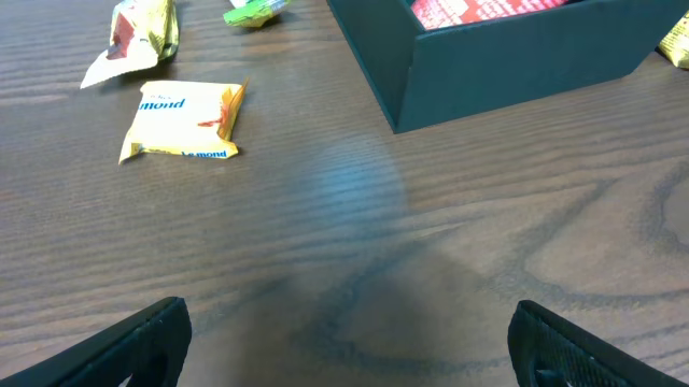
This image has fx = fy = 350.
Ignoring sideways offset, the packet located at (183, 124) is ahead of the fingertips along the approach axis by 14.1 centimeters.
On the wrist cam picture, the packet located at (183, 124) is away from where the fingers aim, vertically, by 1.7 centimeters up.
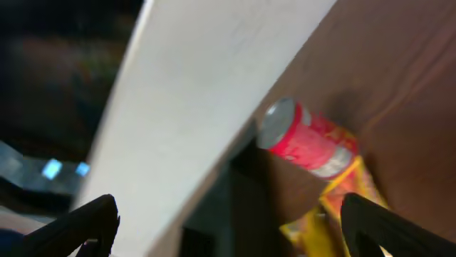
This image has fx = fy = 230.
Ignoring sideways offset, the red can located at (295, 136) is ahead of the fingertips along the approach axis by 15.0 centimeters.
